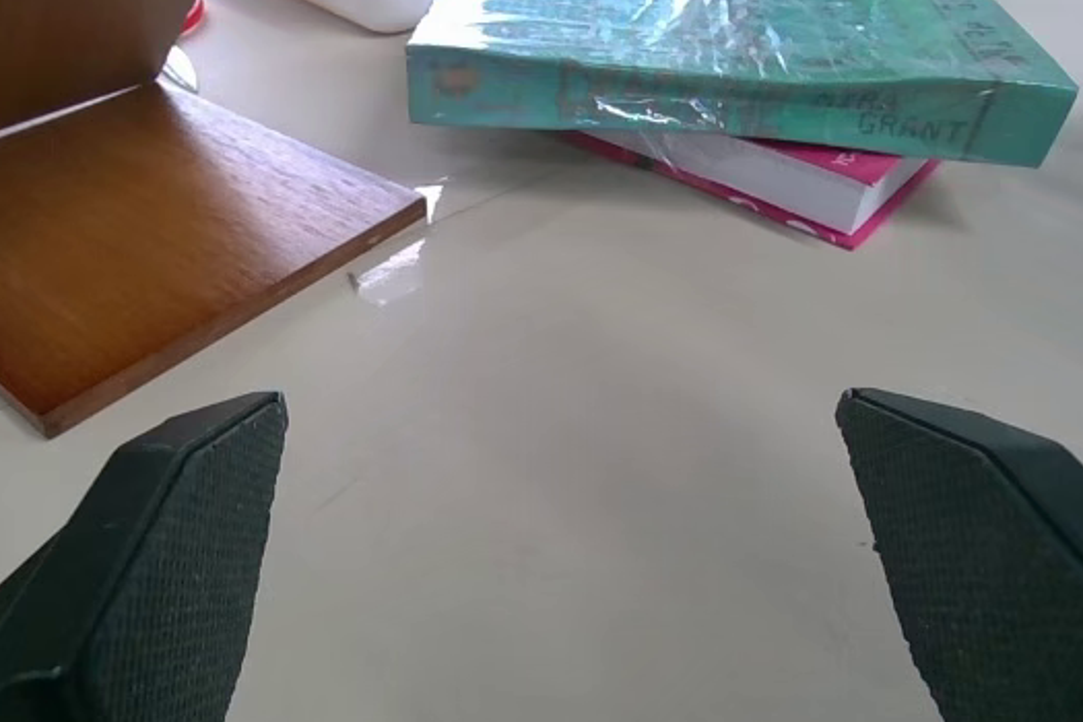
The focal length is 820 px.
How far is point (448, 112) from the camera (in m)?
0.307
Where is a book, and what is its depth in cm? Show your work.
Pixel: (737, 44)
Edge pixels: (423, 21), (1061, 66)
Apparent size = sqrt((1061 - 423)^2 + (66 - 21)^2) = 640 px
Real size: about 23.0 cm
Distance = focal length * real size / apparent size = 820 * 23.0 / 640 = 29.5 cm
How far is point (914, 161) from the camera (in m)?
0.299
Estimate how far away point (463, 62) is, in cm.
29.7
